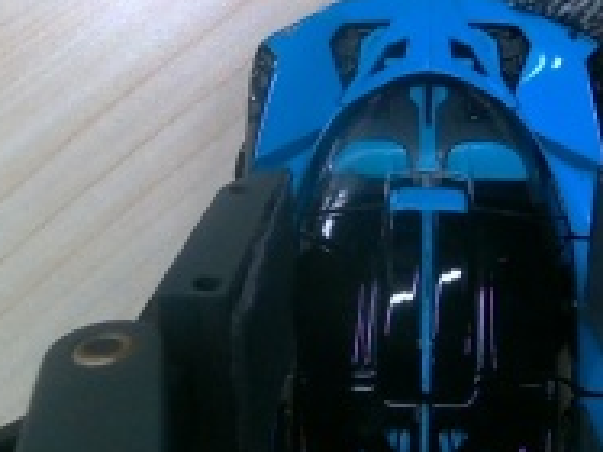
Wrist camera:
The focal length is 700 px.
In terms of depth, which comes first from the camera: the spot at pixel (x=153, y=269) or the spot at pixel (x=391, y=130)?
The spot at pixel (x=391, y=130) is nearer the lens.
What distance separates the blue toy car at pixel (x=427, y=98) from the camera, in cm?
Approximately 11.1 cm.
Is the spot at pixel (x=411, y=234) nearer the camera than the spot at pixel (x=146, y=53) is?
Yes.
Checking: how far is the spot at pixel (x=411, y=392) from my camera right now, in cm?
8.2 cm or so.
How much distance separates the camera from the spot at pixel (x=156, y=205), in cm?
15.1 cm, roughly.
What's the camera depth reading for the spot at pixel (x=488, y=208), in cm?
Around 9.0 cm.
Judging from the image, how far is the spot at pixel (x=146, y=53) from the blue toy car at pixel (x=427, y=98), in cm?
I'd say 8.4 cm.
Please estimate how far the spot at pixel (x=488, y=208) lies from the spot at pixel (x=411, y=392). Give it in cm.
roughly 2.6 cm
